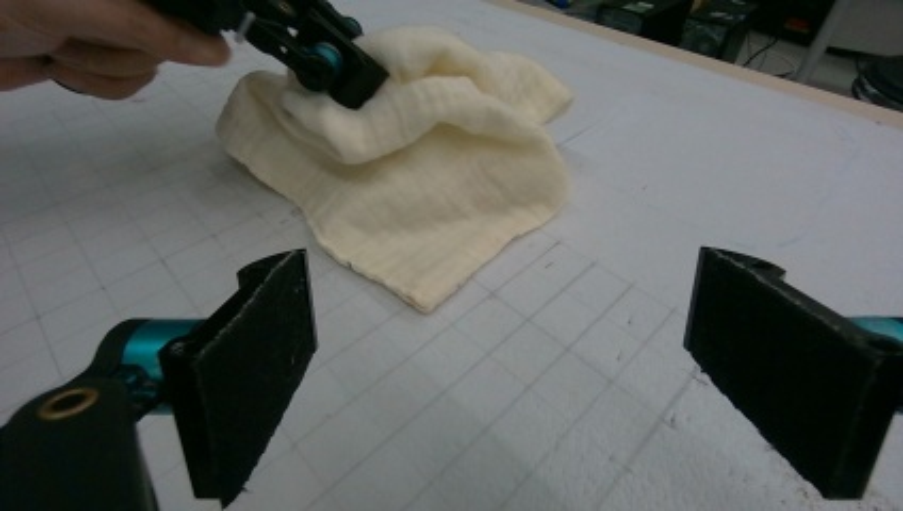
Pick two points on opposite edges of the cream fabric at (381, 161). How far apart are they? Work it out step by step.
Actual size ≈ 11.5 cm
Endpoints: (313, 230), (489, 54)
Size in the image = √((489 - 313)² + (230 - 54)²) = 249 px
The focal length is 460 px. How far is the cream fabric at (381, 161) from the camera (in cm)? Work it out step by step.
Distance = focal length × actual size / size in the image = 460 × 11.5 / 249 = 21.2 cm
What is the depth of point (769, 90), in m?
0.350
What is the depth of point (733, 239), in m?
0.223
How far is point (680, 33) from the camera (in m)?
1.486
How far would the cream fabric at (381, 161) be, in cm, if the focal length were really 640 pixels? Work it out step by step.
Distance = focal length × actual size / size in the image = 640 × 11.5 / 249 = 29.6 cm
